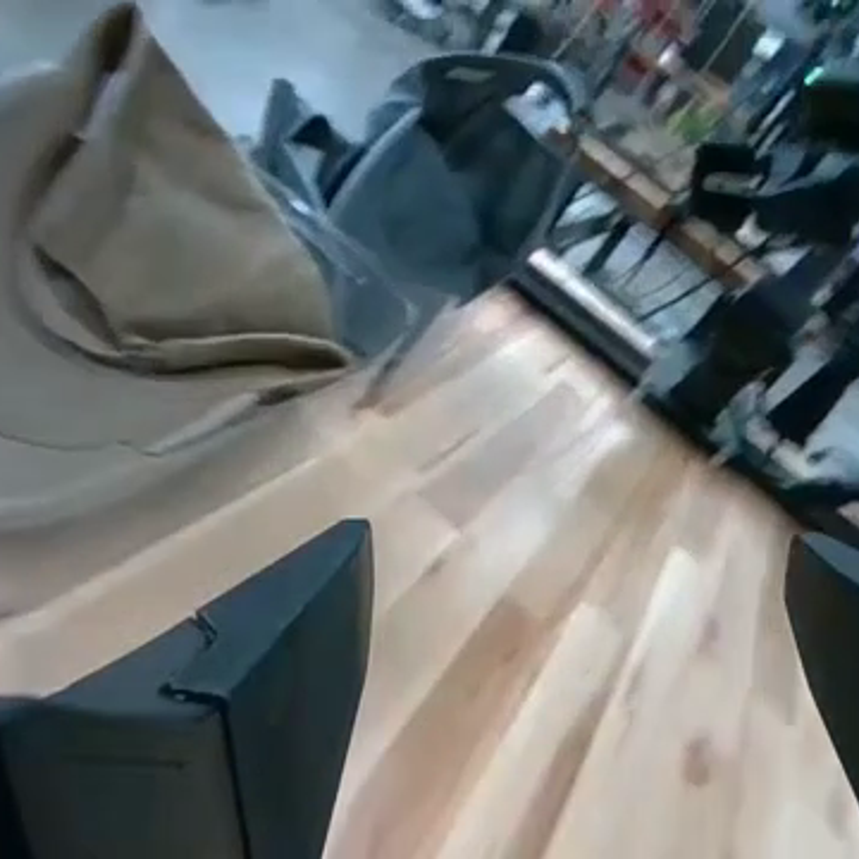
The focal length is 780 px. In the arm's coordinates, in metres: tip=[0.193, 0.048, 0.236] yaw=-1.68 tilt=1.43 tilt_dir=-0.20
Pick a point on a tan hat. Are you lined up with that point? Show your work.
Tan hat: pixel (58, 263)
Spot straight below the gripper: below the image
Error right in the image ≈ -0.177 m
Error up in the image ≈ 0.258 m
Image right, in the arm's axes = (cos(yaw), sin(yaw)) = (cos(-1.68), sin(-1.68)) = (-0.109, -0.994)
Image up, in the arm's axes = (-sin(yaw), cos(yaw)) = (0.994, -0.109)
Move = error right × image right + error up × image up = -0.177 × (-0.109, -0.994) + 0.258 × (0.994, -0.109) = (0.276, 0.148) m
Target = tip + move = (0.193, 0.048) + (0.276, 0.148) = (0.469, 0.196) m
Length of the move = √(0.276² + 0.148²) = 0.313 m
Lined up (within 0.02 m)? 0.313 ≥ 0.02, so no
